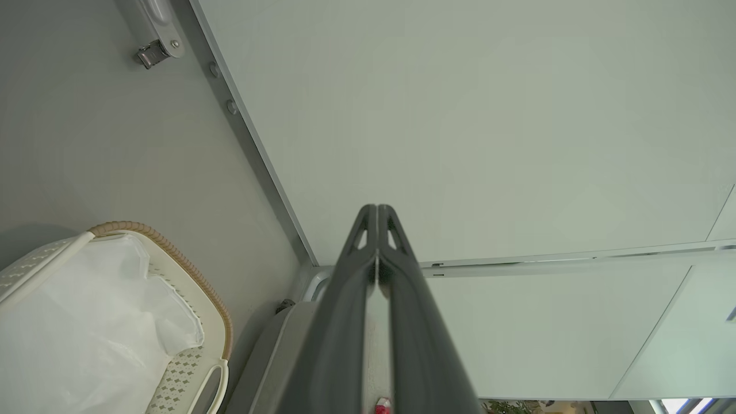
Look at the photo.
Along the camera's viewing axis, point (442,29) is 0.517 metres out.
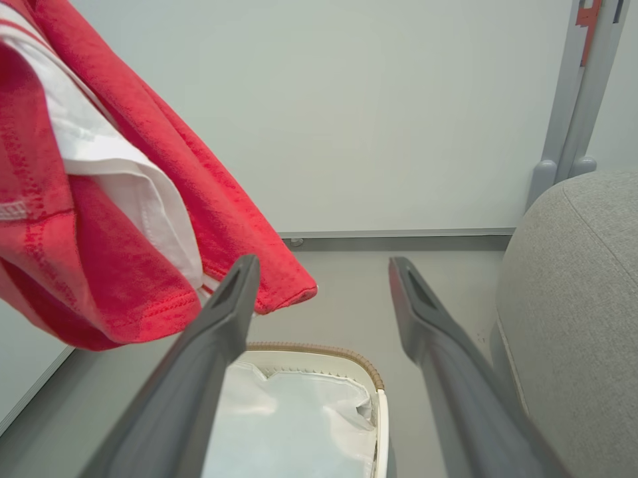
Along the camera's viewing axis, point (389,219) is 0.768 metres out.
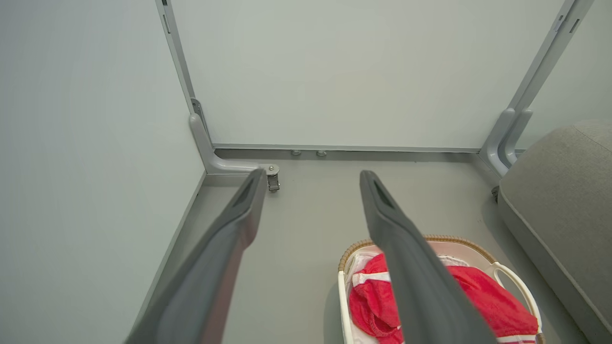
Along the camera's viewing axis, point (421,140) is 0.768 metres out.
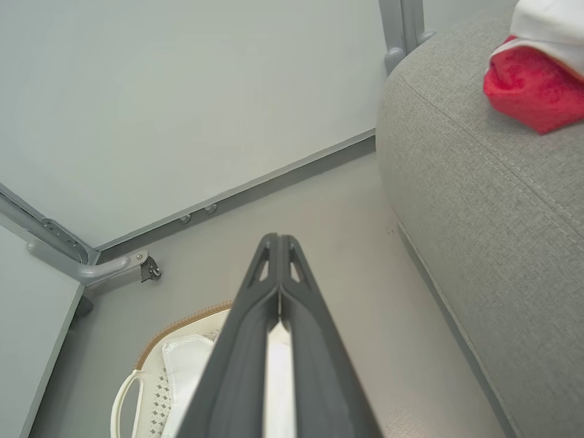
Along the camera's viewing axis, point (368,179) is 0.724 metres out.
